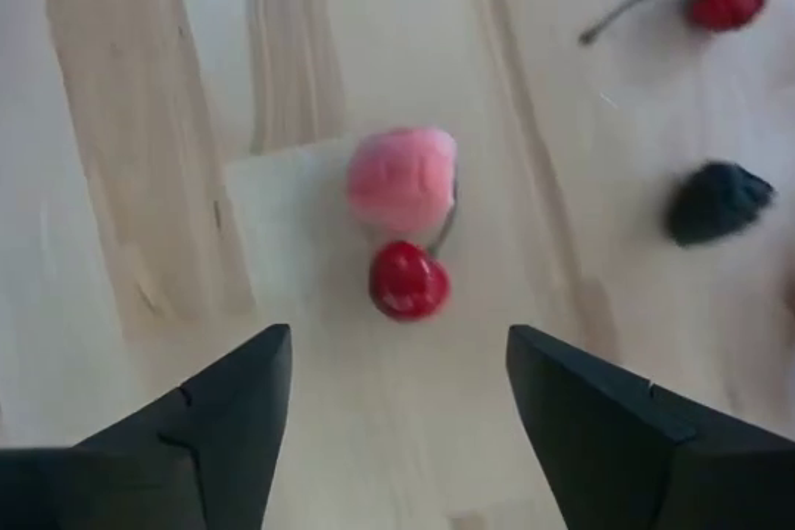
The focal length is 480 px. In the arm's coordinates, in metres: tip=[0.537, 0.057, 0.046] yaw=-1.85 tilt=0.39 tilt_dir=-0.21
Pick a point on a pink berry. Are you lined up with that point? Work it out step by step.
Pink berry: pixel (402, 177)
Spot straight below the gripper: (403, 328)
Gap right in the picture ≈ -0.001 m
Gap up in the picture ≈ 0.043 m
Picture right, in the arm's axes = (cos(yaw), sin(yaw)) = (cos(-1.85), sin(-1.85)) = (-0.276, -0.961)
Picture up, in the arm's axes = (-sin(yaw), cos(yaw)) = (0.961, -0.276)
Move = gap right * picture right + gap up * picture up = -0.001 * (-0.276, -0.961) + 0.043 * (0.961, -0.276) = (0.042, -0.011) m
Target = tip + move = (0.537, 0.057) + (0.042, -0.011) = (0.579, 0.046) m
Distance to move = sqrt(0.042^2 + (-0.011)^2) = 0.043 m
Lined up (within 0.02 m)? 0.043 >= 0.02, so no
